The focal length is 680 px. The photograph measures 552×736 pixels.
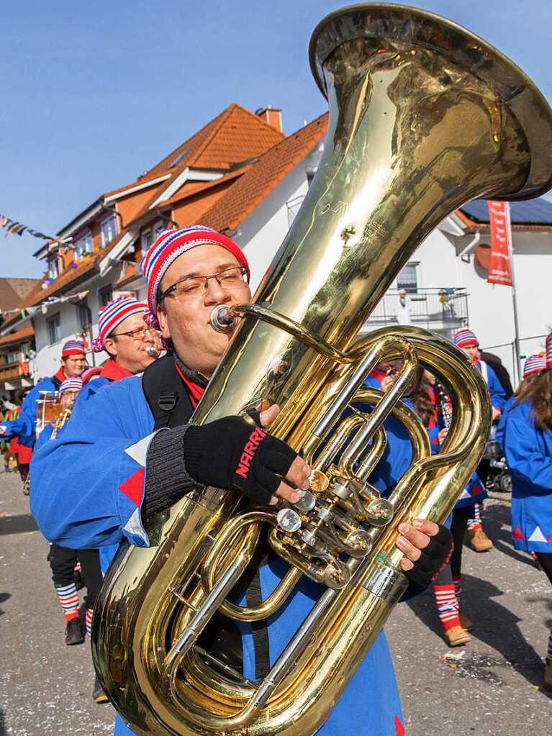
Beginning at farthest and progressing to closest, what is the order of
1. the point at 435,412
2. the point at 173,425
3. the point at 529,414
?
the point at 435,412
the point at 529,414
the point at 173,425

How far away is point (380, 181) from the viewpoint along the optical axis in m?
1.60

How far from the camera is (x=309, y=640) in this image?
5.15 ft

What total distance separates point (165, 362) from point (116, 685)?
792mm

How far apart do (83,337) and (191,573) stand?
19879 mm

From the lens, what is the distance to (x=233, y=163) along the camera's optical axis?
71.9ft

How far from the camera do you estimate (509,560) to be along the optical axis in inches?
244

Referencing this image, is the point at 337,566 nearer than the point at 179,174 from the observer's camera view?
Yes

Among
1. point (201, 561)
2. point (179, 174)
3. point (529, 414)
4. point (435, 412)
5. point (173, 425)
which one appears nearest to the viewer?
point (201, 561)

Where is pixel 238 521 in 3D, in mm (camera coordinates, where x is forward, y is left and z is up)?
(1443, 80, -327)

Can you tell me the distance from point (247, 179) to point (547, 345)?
15.9 meters

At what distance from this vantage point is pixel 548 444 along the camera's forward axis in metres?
3.80

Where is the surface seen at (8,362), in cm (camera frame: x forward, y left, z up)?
(4025, 1583, 34)

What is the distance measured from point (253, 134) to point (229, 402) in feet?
77.6

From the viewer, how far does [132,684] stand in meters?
1.44

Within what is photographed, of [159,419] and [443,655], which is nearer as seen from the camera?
[159,419]

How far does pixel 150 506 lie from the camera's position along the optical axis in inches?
56.3

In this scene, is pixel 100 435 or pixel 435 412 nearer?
pixel 100 435

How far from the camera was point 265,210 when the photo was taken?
57.5 ft

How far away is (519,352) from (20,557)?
477 inches

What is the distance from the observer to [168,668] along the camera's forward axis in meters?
1.45

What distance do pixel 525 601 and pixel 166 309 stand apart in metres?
4.43

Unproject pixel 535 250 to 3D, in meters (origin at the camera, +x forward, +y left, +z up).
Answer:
(20.08, -7.66, 3.47)
